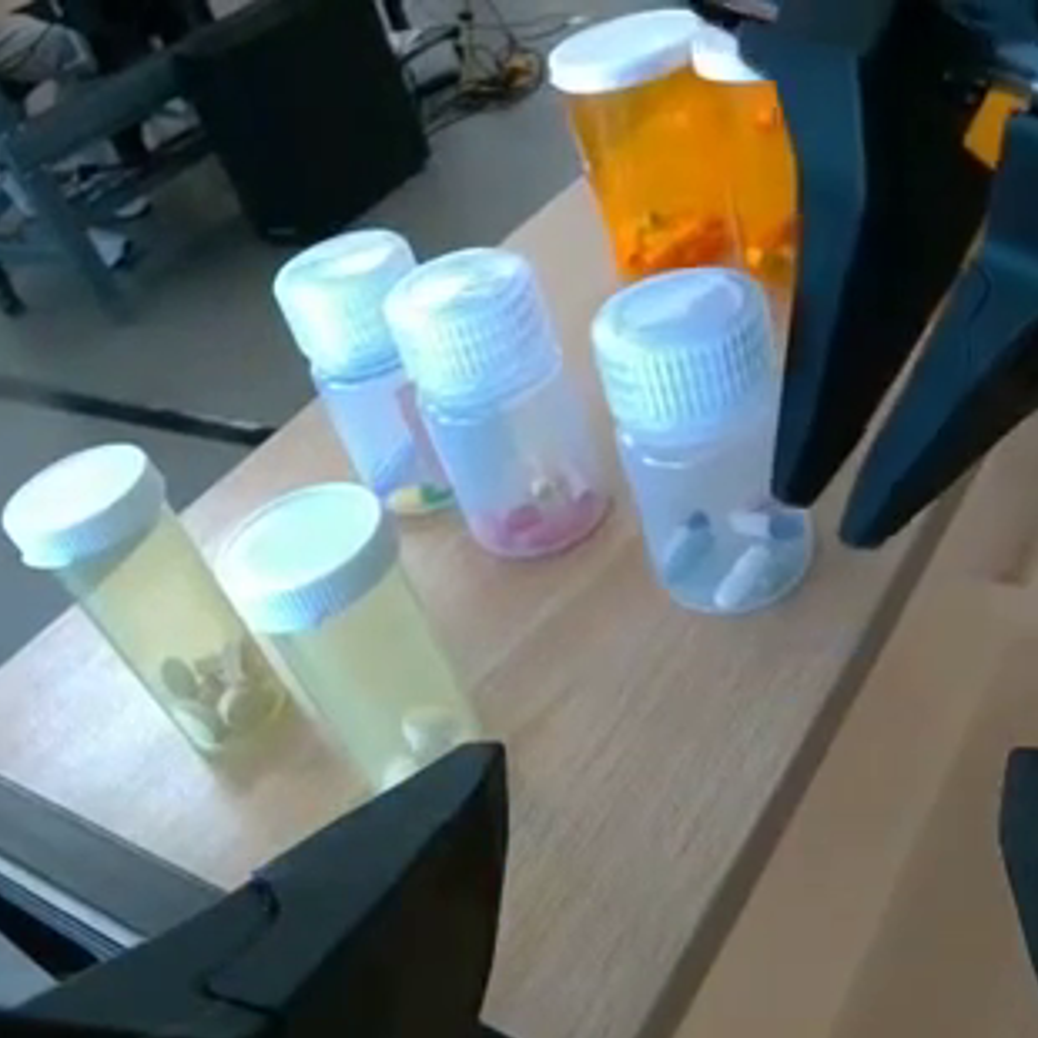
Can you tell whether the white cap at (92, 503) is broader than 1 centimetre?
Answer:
yes
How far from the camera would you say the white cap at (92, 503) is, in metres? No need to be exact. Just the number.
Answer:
0.19
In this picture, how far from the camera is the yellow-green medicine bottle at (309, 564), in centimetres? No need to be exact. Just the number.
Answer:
16
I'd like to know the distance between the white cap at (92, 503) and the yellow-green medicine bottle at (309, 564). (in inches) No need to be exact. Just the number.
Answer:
2
